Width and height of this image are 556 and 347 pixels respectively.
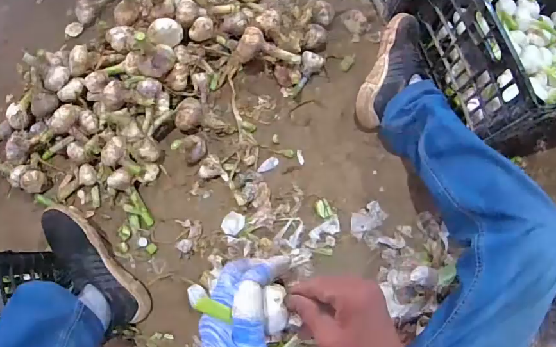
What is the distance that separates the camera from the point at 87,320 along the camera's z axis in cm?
51.8

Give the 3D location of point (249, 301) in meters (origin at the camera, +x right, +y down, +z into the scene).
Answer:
(-0.022, 0.104, 0.310)

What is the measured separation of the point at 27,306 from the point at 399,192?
66.9cm

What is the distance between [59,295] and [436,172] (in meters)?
0.61

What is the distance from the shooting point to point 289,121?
75.6cm

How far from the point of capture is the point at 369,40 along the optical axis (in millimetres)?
791

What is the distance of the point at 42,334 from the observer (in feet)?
1.39

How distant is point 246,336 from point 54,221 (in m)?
0.49

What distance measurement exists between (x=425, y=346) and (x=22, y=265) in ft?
2.03

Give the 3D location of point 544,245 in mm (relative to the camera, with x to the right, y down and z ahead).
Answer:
(342, 85, 412)

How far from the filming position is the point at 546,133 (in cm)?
82.1

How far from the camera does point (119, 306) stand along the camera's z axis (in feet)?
1.94

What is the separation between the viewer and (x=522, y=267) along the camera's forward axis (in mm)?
412

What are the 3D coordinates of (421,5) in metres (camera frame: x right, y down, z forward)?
(0.304, -0.345, 0.726)

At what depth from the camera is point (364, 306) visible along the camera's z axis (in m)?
0.31

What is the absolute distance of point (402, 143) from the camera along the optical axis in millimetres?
689

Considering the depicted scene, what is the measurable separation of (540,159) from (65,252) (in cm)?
107.0
